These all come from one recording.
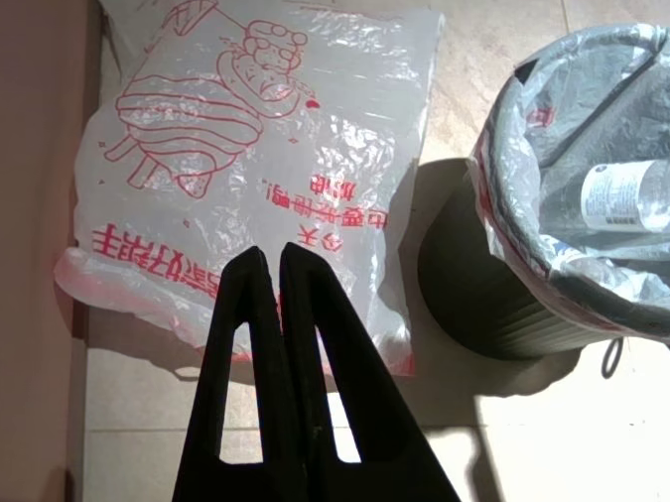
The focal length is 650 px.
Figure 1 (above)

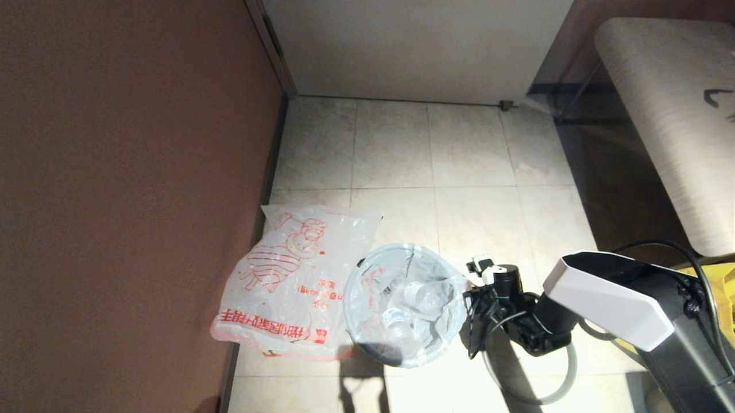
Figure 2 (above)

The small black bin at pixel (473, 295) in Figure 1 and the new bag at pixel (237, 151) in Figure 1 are 283 millimetres apart.
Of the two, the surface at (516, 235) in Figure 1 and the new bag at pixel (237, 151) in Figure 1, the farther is the new bag at pixel (237, 151) in Figure 1.
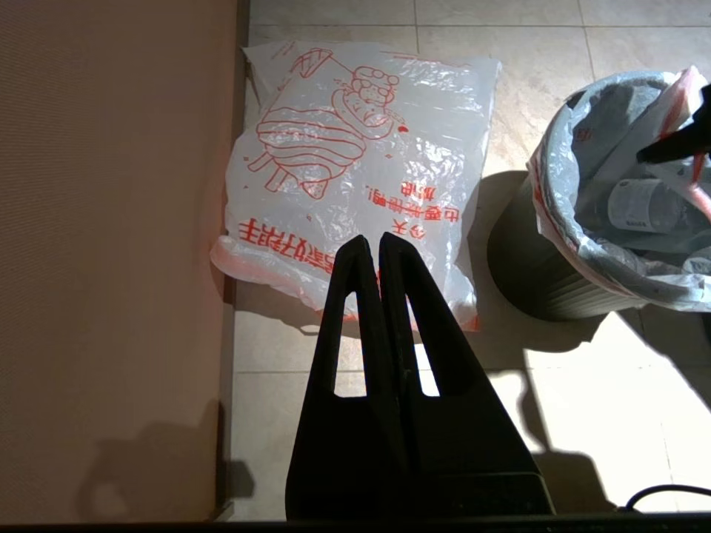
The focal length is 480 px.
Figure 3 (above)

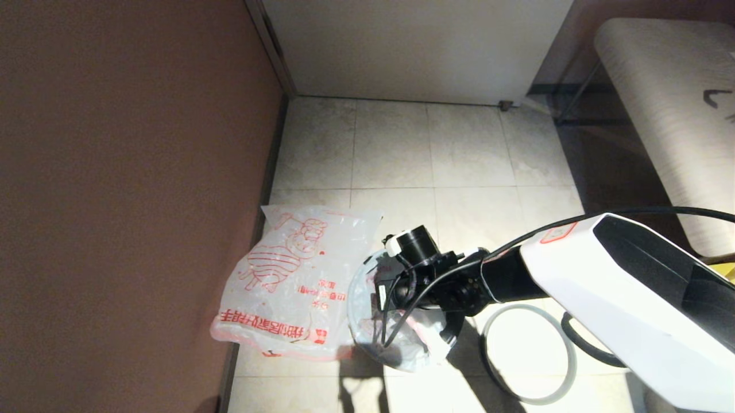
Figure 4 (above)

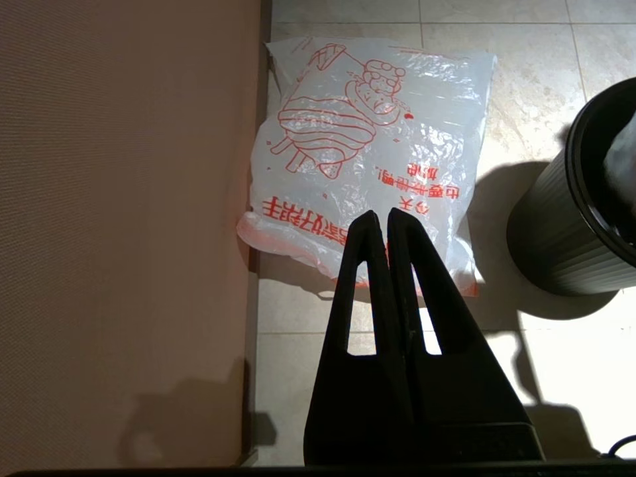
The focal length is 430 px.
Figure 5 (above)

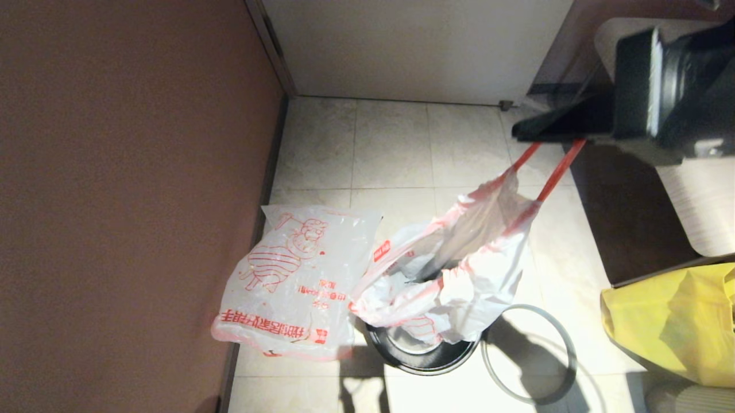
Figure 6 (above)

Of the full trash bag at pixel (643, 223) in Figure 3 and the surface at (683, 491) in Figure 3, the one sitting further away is the surface at (683, 491) in Figure 3.
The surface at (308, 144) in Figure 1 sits 730 millimetres from the camera.
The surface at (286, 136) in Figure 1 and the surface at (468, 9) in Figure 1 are 435 millimetres apart.
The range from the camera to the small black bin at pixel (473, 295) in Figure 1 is 701 millimetres.
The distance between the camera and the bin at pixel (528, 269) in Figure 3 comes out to 661 millimetres.
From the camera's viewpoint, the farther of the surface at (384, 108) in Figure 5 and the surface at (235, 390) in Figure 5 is the surface at (384, 108) in Figure 5.
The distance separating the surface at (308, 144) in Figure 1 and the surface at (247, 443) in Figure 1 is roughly 338 millimetres.
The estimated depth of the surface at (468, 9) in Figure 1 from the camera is 1009 millimetres.
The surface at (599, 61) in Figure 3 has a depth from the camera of 966 millimetres.
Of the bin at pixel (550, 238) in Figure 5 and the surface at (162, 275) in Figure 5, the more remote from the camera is the bin at pixel (550, 238) in Figure 5.
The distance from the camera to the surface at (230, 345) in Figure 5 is 594 millimetres.
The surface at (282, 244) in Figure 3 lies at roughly 595 millimetres from the camera.
